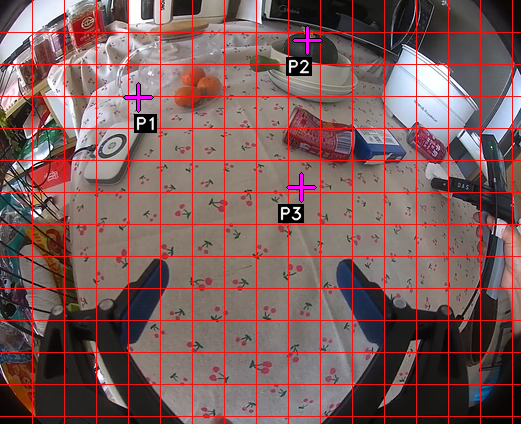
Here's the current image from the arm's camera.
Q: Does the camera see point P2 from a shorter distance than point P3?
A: No.
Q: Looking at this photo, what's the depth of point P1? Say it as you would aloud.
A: Twenty-seven centimetres.
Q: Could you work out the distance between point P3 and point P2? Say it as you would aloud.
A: Twenty-seven centimetres.
